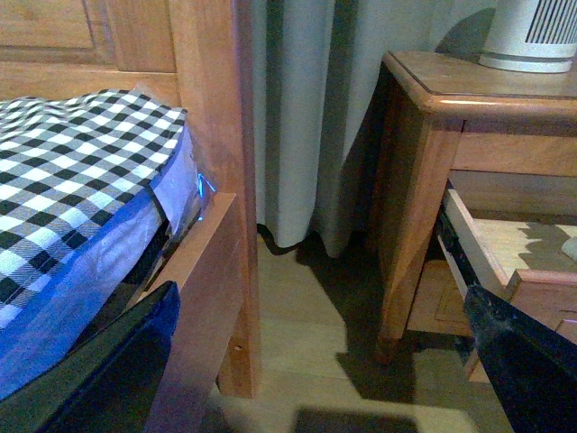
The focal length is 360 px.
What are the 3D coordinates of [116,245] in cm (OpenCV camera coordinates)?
(-11.0, 1.5, 23.0)

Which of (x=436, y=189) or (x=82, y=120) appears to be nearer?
(x=82, y=120)

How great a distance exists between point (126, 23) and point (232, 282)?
0.279 meters

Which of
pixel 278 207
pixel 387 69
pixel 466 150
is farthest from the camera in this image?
pixel 278 207

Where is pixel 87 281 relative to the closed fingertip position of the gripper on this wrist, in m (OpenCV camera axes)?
(-0.125, 0.013, 0.105)

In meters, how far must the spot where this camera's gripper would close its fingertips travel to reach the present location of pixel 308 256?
0.834

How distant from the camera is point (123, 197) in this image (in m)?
0.234

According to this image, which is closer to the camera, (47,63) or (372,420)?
(47,63)

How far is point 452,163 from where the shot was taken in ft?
1.412

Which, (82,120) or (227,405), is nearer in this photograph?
(82,120)

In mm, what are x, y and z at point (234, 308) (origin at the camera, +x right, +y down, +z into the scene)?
(-64, 104, 435)

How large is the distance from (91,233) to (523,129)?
443 mm

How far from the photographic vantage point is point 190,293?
11.12 inches

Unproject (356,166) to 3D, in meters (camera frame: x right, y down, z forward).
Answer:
(0.152, -0.123, 0.801)

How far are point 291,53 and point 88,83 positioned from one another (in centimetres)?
41.8

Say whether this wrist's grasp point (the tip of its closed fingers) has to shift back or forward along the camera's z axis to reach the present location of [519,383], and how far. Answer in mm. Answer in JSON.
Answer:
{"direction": "back", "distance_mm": 21}

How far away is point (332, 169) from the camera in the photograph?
822 mm

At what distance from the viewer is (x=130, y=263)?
0.801 feet

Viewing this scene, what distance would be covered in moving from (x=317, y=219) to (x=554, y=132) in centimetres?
58.6

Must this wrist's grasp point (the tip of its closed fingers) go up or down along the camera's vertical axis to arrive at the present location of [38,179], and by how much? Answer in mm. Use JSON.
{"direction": "up", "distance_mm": 47}

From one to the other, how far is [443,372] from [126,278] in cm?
61.0

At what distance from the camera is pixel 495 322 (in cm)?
8.8

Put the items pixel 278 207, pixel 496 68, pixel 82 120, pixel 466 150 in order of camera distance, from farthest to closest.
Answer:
pixel 278 207
pixel 496 68
pixel 466 150
pixel 82 120

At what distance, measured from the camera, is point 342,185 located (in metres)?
0.822

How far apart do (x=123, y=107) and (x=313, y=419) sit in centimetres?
53.7

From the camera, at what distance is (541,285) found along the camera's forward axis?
27.4 cm

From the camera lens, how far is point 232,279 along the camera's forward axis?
1.359 ft
